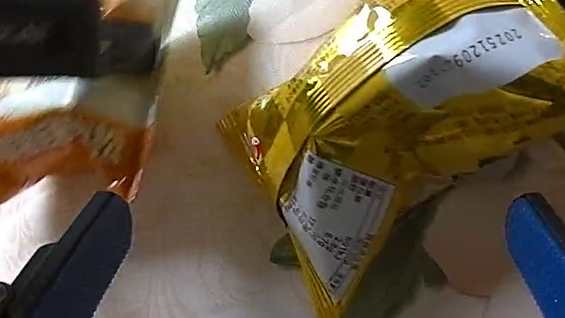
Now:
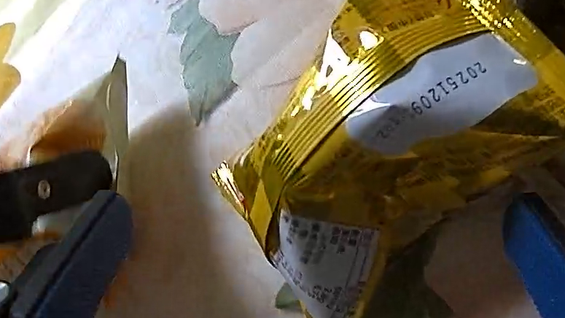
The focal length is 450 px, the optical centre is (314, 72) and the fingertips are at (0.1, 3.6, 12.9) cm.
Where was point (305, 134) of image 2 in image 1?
[343, 77]
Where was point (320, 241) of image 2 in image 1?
[339, 187]
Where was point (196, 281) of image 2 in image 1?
[188, 229]
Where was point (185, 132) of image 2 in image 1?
[194, 79]
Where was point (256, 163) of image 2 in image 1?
[282, 105]
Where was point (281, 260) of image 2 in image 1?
[293, 206]
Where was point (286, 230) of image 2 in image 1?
[308, 172]
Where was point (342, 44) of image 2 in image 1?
out of view
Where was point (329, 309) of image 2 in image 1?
[337, 259]
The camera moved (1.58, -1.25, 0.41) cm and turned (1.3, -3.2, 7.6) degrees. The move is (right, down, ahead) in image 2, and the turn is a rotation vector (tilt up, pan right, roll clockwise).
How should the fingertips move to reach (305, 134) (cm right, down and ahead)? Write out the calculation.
Match in image 1: (343, 77)
Lens distortion: small
With the camera's turn undone = (343, 77) rotated by (-1.3, 3.2, -7.6) degrees = (369, 82)
Parallax in x = 369 - 305 = 64 px
Pixels from centre = 369 - 314 = 55 px
Depth = (focal length * move right - pixels from centre * move ahead) / parallax = (450 * 1.58 - 55 * 0.41) / 64 = (711 - 22.55) / 64 = 688.45 / 64 = 10.8 cm
Right of the camera = (x - centre x) * depth / focal length = (305 - 314) * 10.8 / 450 = -0.2 cm
Down from the camera = (y - centre y) * depth / focal length = (134 - 72) * 10.8 / 450 = 1.5 cm
Offset = (right, down, depth) - fingertips = (-0.2, 1.5, 10.8) - (0.1, 3.6, 12.9) = (-0.3, -2.1, -2.1) cm
Would closing now pinch that exact spot? no
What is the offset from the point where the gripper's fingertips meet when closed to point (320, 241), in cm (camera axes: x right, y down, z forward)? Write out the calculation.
Match in image 1: (339, 187)
Lens distortion: small
With the camera's turn undone = (339, 187) rotated by (-1.3, 3.2, -7.6) degrees = (380, 193)
Parallax in x = 380 - 320 = 60 px
Pixels from centre = 380 - 314 = 66 px
Depth = (focal length * move right - pixels from centre * move ahead) / parallax = (450 * 1.58 - 66 * 0.41) / 60 = (711 - 27.06) / 60 = 683.94 / 60 = 11.4 cm
Right of the camera ~ 0.2 cm
Down from the camera ~ 4.5 cm
Offset = (right, down, depth) - fingertips = (0.2, 4.5, 11.4) - (0.1, 3.6, 12.9) = (0.1, 0.9, -1.5) cm
Would closing now pinch that exact spot? yes
